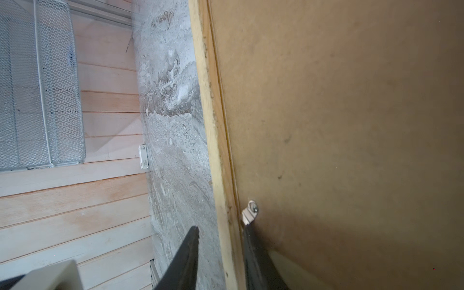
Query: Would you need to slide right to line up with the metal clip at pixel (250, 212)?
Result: Yes.
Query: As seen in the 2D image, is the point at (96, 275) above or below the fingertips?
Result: The point at (96, 275) appears below the fingertips in the 2D image.
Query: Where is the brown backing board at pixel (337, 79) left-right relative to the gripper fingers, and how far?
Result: 39 millimetres right to line up with the brown backing board at pixel (337, 79).
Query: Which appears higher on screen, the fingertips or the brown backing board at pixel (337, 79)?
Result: The brown backing board at pixel (337, 79) is higher in the shot.
